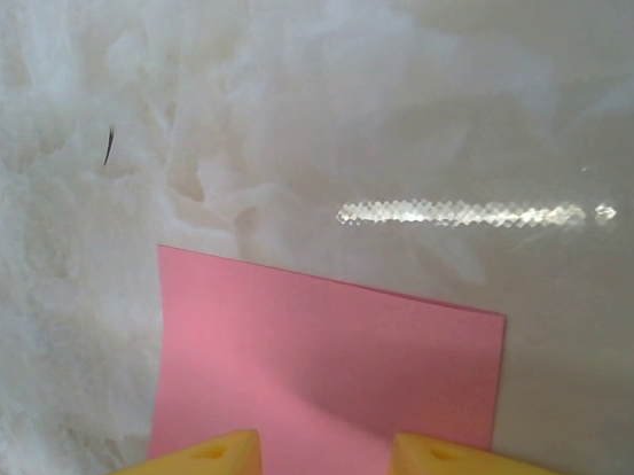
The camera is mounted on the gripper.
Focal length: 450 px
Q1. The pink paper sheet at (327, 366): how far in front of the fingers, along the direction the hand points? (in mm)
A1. Approximately 11 mm

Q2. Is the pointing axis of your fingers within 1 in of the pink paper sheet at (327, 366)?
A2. Yes

